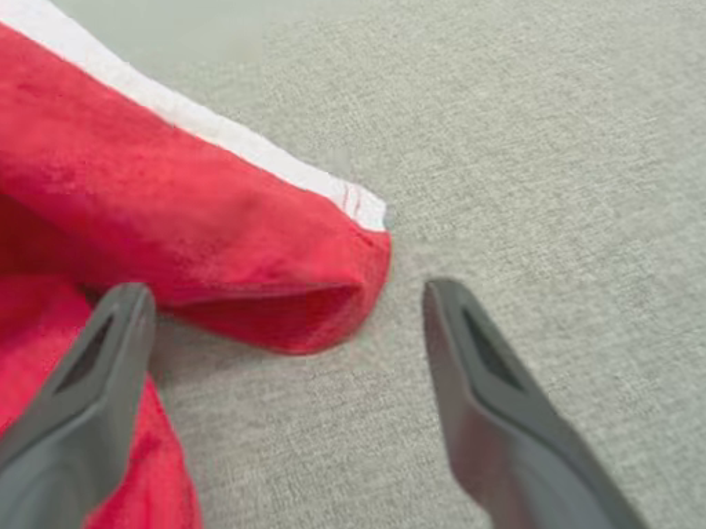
> Any garment in view?
Yes.
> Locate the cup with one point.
I don't see any cup in this image.
